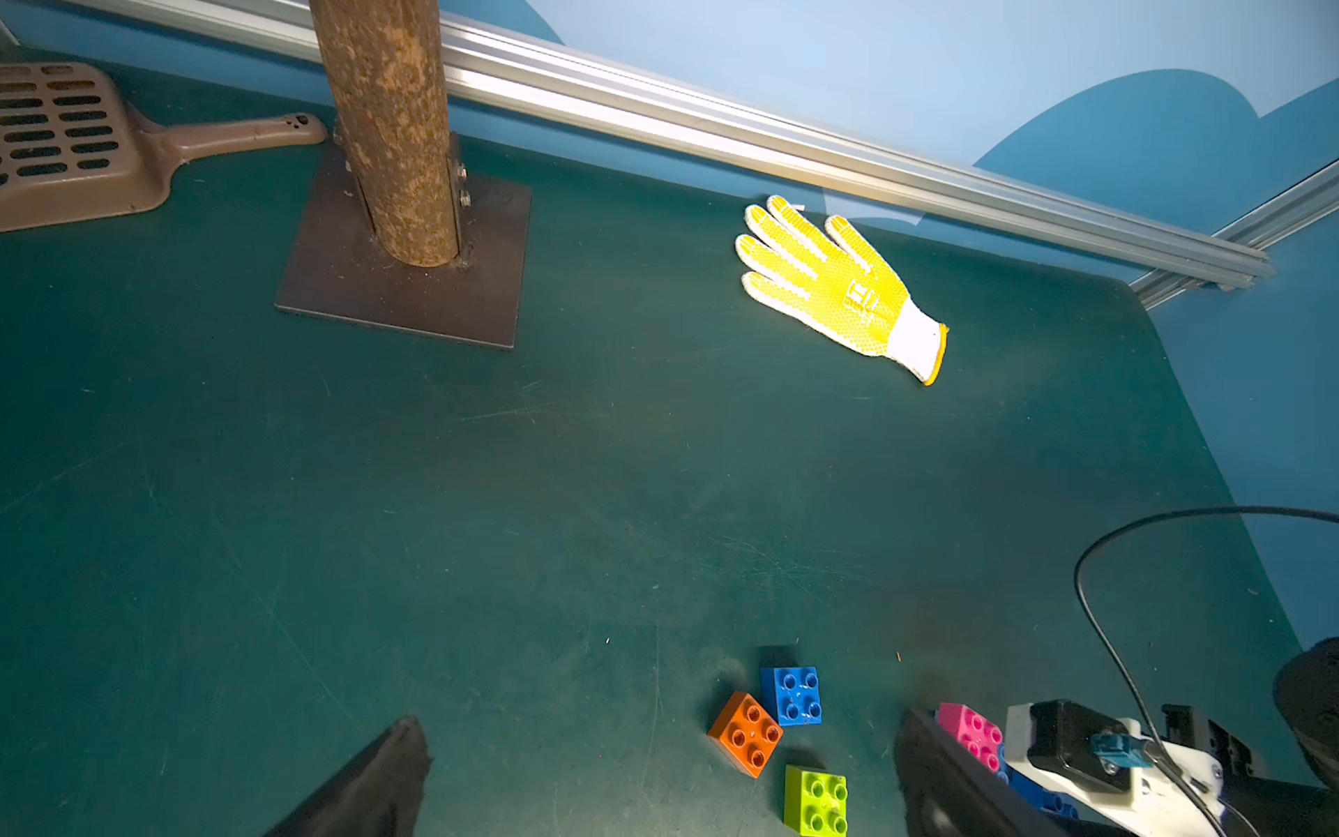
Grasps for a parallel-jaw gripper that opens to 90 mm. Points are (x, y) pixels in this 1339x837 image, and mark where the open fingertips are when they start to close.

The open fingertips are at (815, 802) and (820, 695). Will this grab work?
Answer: No

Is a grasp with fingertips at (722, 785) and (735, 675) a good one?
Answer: Yes

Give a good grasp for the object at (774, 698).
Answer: [[739, 785], [786, 648]]

